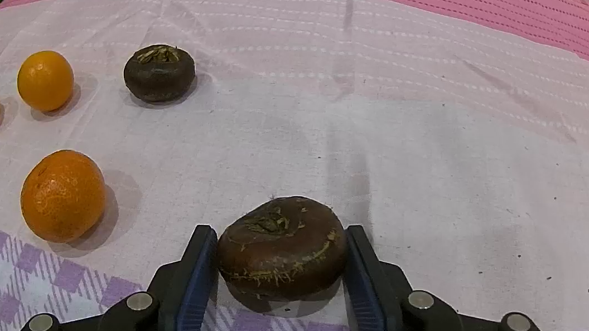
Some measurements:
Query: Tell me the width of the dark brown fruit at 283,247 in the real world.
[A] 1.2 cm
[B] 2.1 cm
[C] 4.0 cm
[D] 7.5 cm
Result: C
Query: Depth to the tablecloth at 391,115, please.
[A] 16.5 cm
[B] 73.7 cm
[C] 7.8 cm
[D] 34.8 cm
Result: A
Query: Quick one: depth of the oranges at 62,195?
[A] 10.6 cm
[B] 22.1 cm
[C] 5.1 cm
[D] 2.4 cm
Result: A
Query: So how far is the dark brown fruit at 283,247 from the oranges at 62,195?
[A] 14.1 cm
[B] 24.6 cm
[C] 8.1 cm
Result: C
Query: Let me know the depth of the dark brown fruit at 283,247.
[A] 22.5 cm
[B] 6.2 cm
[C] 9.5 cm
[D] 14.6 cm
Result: C
